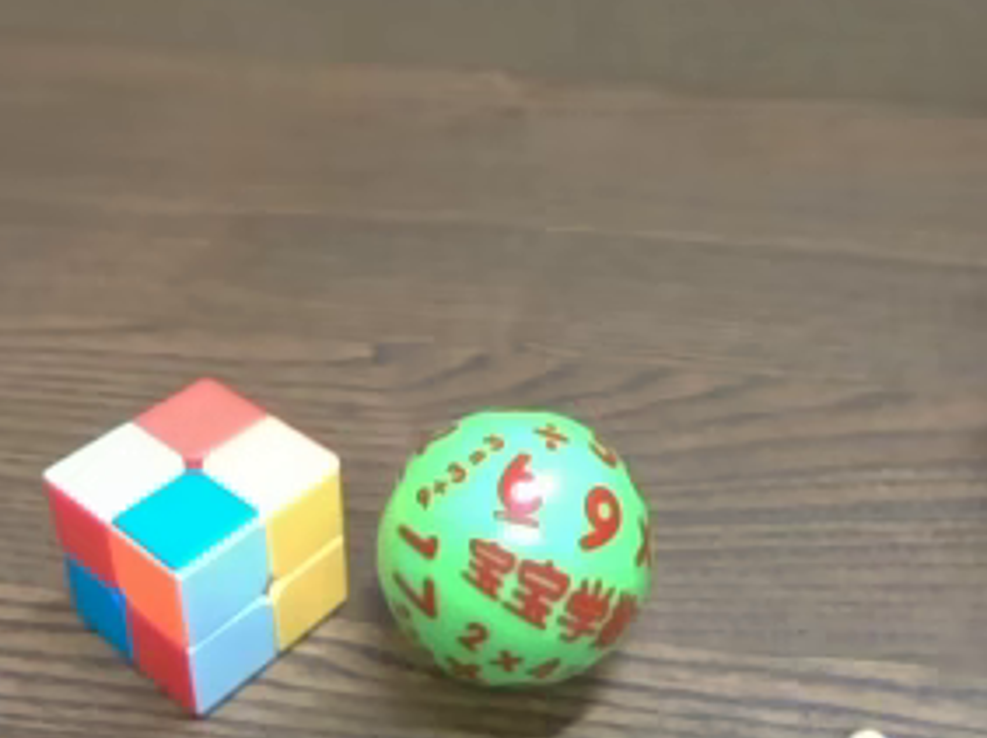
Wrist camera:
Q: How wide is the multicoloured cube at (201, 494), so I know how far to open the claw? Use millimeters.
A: 73mm
